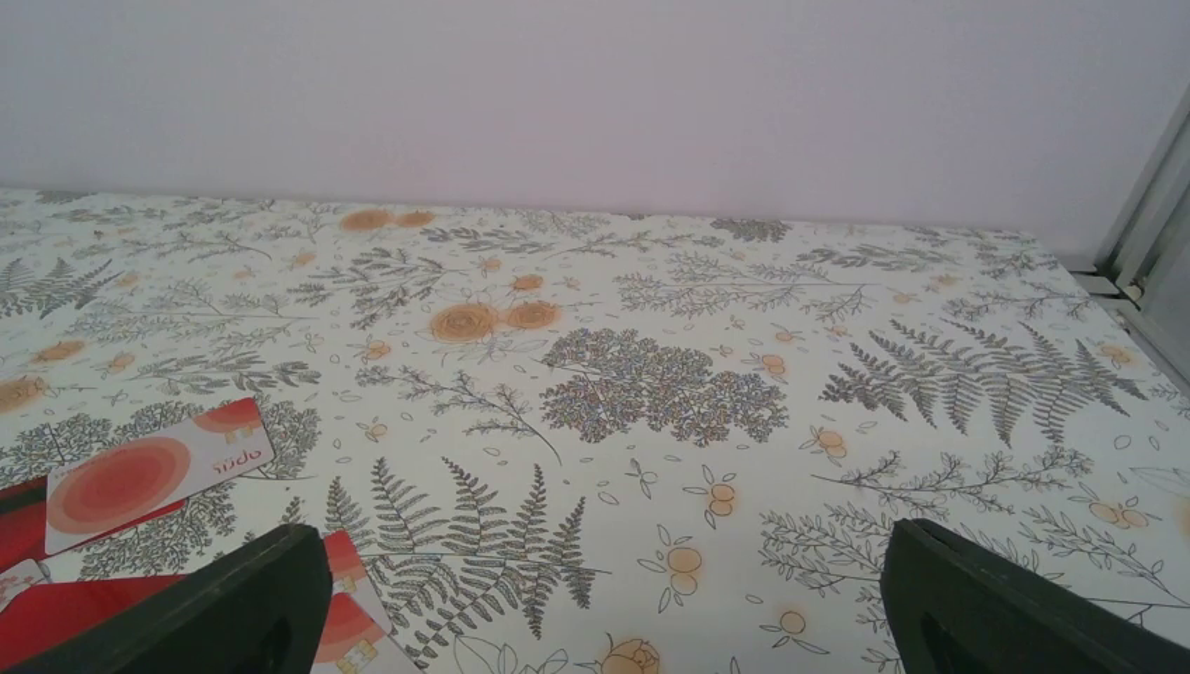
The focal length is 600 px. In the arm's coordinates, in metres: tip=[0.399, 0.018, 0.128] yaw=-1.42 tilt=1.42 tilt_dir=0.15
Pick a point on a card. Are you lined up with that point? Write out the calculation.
Card: at (110, 487)
Going straight down, the gripper lands: below the image
Gap right in the image ≈ -0.221 m
Gap up in the image ≈ 0.115 m
Image right, in the arm's axes = (cos(yaw), sin(yaw)) = (cos(-1.42), sin(-1.42)) = (0.150, -0.989)
Image up, in the arm's axes = (-sin(yaw), cos(yaw)) = (0.989, 0.150)
Move = gap right × image right + gap up × image up = -0.221 × (0.150, -0.989) + 0.115 × (0.989, 0.150) = (0.081, 0.236) m
New position = tip + move = (0.399, 0.018) + (0.081, 0.236) = (0.480, 0.254) m
Length of the move = √(0.081² + 0.236²) = 0.250 m
Lined up (within 0.02 m)? 0.250 ≥ 0.02, so no
